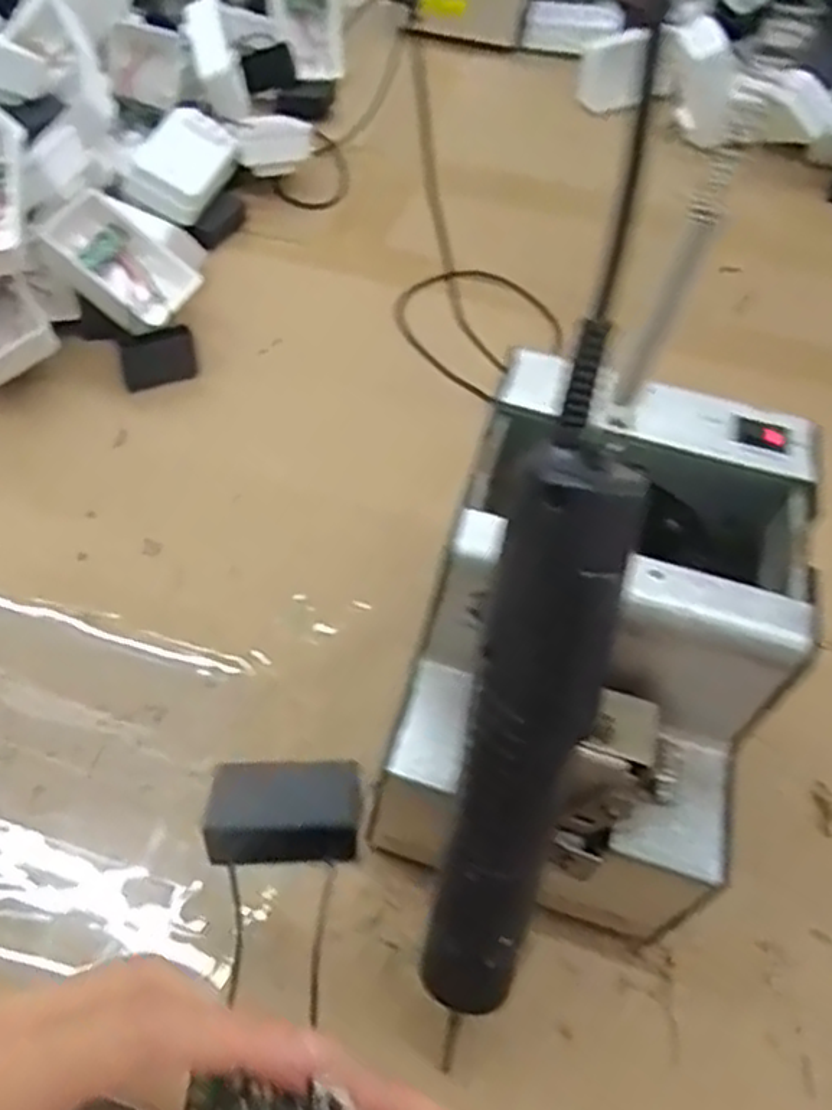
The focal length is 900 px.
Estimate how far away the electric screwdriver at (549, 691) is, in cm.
28.9
